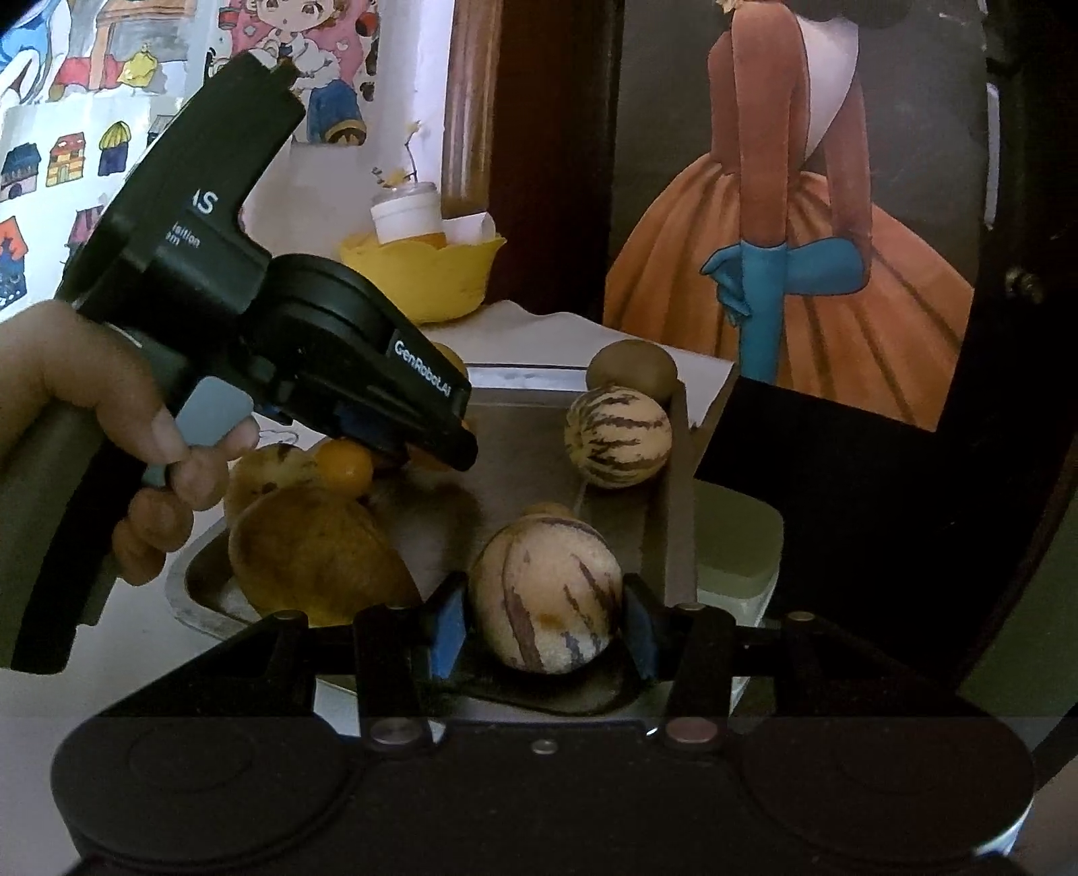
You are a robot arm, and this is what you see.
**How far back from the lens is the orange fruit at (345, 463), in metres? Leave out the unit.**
0.222

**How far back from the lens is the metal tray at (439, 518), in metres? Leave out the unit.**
0.231

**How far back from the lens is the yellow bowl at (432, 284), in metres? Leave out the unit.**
0.508

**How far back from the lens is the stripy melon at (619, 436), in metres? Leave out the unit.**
0.220

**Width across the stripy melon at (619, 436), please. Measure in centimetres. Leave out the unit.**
5.1

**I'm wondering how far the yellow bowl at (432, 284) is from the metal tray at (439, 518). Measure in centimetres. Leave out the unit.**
35.9

